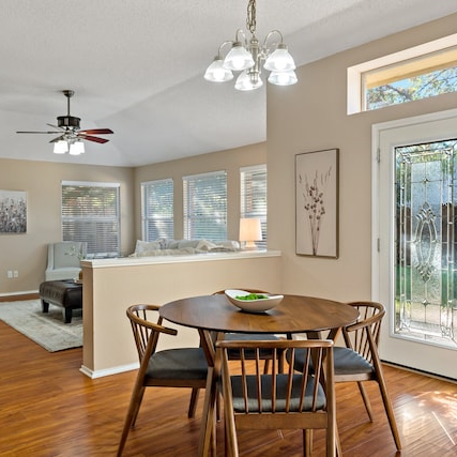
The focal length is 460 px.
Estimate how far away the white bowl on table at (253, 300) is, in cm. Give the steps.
Opposite edges: (224, 292), (282, 299)
Physical size ~ 31.2 cm
Apparent size = sqrt((282 - 224)**2 + (299 - 292)**2) = 58 px
Depth = focal length * physical size / apparent size = 460 * 31.2 / 58 = 247.4 cm
